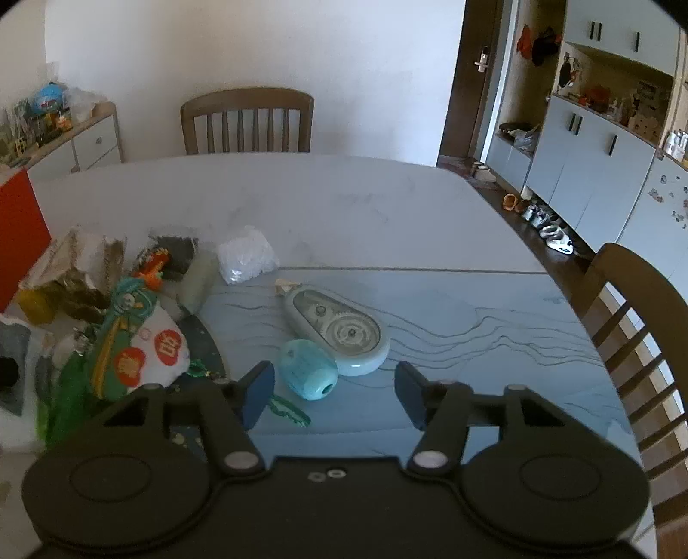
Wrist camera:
Across, is the small turquoise sharpener bigger than 4 inches?
(1) Yes
(2) No

(2)

which one closer to camera, the orange keychain toy or the small turquoise sharpener?
(1) the orange keychain toy
(2) the small turquoise sharpener

(2)

Determine the distance from the small turquoise sharpener at (308, 374) to the orange keychain toy at (152, 265).
(1) 4 inches
(2) 2 inches
(3) 6 inches
(4) 3 inches

(3)

distance camera the pale correction-tape dispenser
(1) 16 inches
(2) 8 inches

(2)

